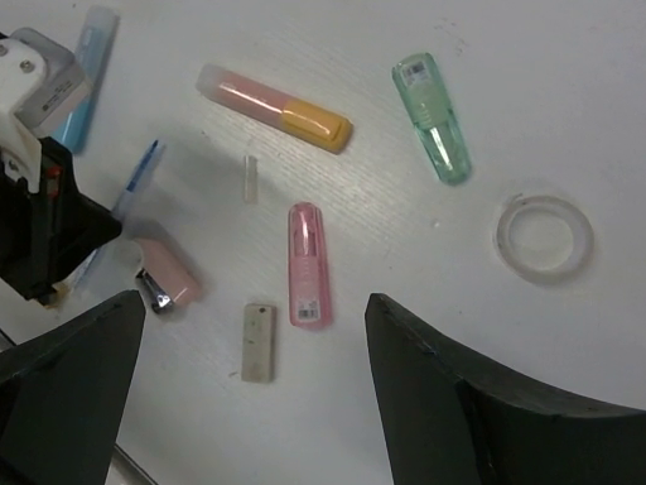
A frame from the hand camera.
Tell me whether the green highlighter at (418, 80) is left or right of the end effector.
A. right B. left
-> A
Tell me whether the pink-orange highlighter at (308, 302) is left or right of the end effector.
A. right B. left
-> A
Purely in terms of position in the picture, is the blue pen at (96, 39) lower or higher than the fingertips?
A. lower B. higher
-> B
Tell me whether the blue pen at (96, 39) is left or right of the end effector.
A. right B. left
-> B
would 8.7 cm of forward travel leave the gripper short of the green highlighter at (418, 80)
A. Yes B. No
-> A
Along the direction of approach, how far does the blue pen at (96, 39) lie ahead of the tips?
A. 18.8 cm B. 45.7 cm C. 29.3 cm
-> C
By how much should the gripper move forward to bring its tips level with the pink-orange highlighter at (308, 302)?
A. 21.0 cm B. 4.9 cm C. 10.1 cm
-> C
